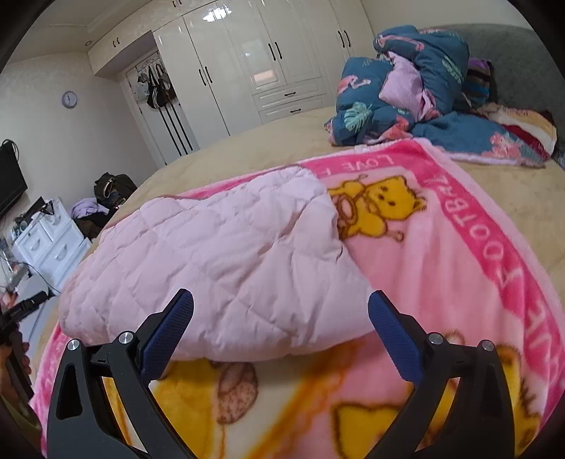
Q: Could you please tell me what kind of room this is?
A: It is a bedroom.
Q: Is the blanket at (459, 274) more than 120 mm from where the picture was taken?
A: yes
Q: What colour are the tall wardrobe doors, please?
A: White.
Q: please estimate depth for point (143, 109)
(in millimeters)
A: approximately 2384 mm
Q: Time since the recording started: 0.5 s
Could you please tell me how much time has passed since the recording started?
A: 0.5 s
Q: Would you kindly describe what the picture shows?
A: A gripper's black jaws are in front of a bed with a pale pink quilted item lying on a bright pink cartoon-print blanket, a bunched-up blue quilt further back, and tall white wardrobes behind.
